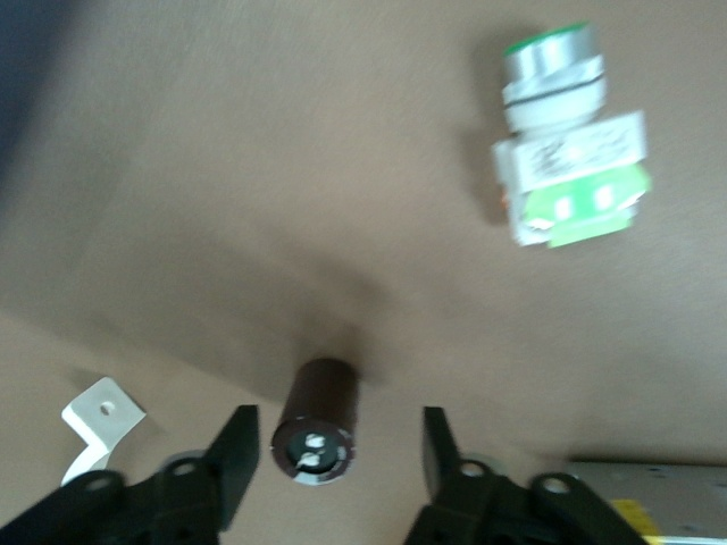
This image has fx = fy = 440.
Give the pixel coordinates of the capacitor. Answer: <318, 422>
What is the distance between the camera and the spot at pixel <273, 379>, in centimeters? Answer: 19.3 centimetres
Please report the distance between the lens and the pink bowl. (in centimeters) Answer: I can't see the pink bowl here.
